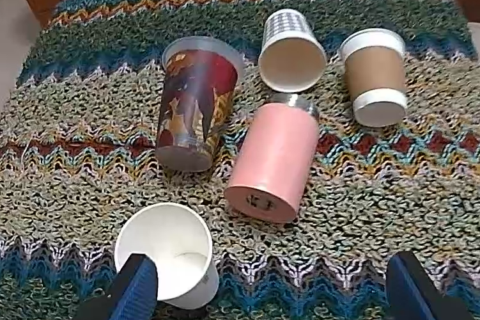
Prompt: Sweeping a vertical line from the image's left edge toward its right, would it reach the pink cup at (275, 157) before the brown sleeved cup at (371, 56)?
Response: yes

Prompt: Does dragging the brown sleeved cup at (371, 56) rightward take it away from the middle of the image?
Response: yes

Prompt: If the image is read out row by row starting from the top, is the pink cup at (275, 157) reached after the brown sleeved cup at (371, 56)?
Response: yes

